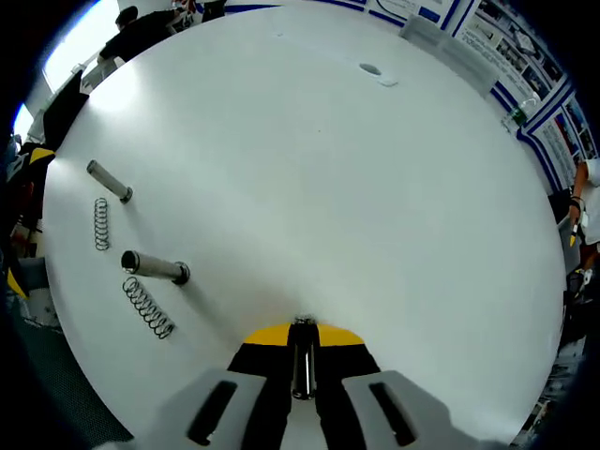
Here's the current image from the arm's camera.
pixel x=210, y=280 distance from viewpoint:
12.2 cm
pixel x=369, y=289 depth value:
13.3 cm
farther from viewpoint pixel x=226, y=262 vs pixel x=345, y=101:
Pixel x=345, y=101
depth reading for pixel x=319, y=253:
13.6 cm
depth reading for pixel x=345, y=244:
14.0 cm
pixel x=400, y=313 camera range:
13.0 cm
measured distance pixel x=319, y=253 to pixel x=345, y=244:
2.1 cm
